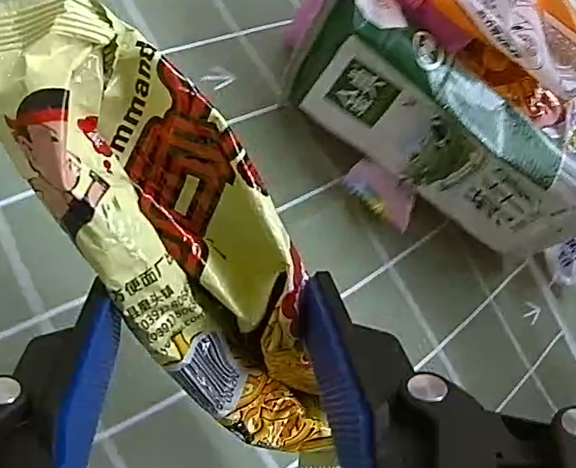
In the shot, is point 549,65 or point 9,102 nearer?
point 9,102

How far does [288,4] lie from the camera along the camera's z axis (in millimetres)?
290

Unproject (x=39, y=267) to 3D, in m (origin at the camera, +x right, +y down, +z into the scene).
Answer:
(-0.091, 0.014, 0.180)

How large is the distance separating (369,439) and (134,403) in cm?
12.6

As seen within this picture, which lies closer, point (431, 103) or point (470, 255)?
point (431, 103)

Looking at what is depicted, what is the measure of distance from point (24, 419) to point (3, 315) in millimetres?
114

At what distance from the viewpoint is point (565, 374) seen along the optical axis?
0.918ft

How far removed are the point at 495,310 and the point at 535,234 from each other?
0.157ft

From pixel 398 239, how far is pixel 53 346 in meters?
0.20

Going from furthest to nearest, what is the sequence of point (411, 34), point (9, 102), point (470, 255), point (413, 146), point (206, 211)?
point (470, 255)
point (413, 146)
point (411, 34)
point (206, 211)
point (9, 102)

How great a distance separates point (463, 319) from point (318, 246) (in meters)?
0.09

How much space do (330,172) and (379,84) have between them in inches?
2.33

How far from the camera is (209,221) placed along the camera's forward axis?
0.379 ft

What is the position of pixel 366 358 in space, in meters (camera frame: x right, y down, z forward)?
(0.014, 0.022, 0.092)

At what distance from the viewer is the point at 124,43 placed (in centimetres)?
10.3

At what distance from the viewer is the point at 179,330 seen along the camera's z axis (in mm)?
110

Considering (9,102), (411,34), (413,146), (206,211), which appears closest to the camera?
(9,102)

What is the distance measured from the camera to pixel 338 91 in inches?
8.38

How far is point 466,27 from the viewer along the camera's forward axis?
0.20 metres

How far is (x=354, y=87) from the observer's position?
0.21 m

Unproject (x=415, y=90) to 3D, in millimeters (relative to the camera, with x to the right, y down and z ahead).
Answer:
(53, -57, 207)

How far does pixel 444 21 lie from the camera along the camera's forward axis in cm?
20.6

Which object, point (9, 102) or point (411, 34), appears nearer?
point (9, 102)
